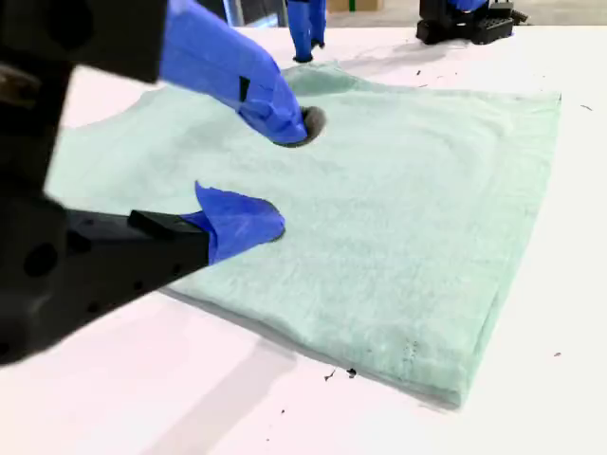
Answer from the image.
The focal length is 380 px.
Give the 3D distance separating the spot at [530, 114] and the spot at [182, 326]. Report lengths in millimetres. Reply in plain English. ~390 mm
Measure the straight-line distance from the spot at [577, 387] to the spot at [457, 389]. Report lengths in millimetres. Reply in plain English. Roughly 60 mm in a straight line.
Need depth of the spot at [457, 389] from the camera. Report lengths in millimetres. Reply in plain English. Approximately 194 mm.
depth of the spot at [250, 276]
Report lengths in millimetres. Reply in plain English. 264 mm from the camera.
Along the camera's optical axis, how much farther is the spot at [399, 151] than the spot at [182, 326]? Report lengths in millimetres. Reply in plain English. 108 mm behind.
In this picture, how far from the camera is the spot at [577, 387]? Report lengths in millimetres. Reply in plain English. Looks like 190 mm.
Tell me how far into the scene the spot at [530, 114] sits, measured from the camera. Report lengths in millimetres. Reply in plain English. Estimated at 384 mm.
